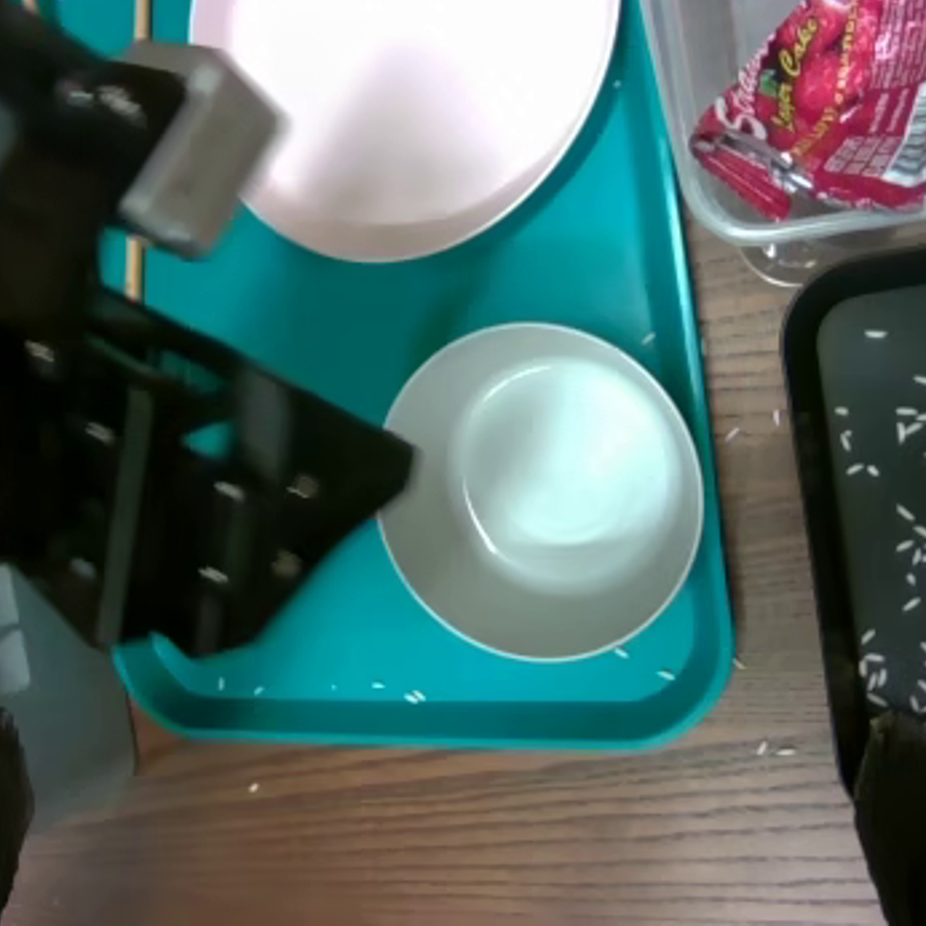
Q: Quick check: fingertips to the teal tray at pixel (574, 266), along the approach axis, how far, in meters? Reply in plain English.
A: Projected onto the approach axis, the distance from the fingertips to the teal tray at pixel (574, 266) comes to 0.261 meters.
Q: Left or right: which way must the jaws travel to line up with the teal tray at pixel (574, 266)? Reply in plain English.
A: To line up with the teal tray at pixel (574, 266), the gripper must shift right.
